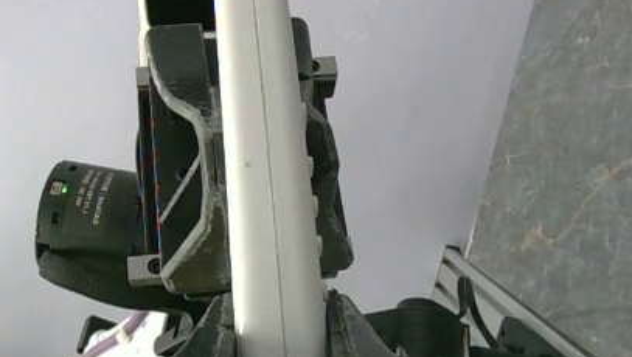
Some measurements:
Query: I'd like the distance from the camera to the spot at (188,207). (in cm)
Result: 21.6 centimeters
Query: Depth check: which is nearer the camera, the spot at (284,329) or the spot at (152,123)?
Result: the spot at (284,329)
Query: distance the spot at (152,123) and the spot at (300,145)
(in cm)
Result: 12.0 centimeters
Query: Give me the depth of the spot at (300,145). (in cm)
Result: 13.9 centimeters
Query: What's the distance from my viewpoint to the spot at (244,326), in cm?
Result: 11.9 centimeters
Query: Distance from camera to the spot at (482,250): does it exceed 100 centimeters? Answer yes or no.
Result: no
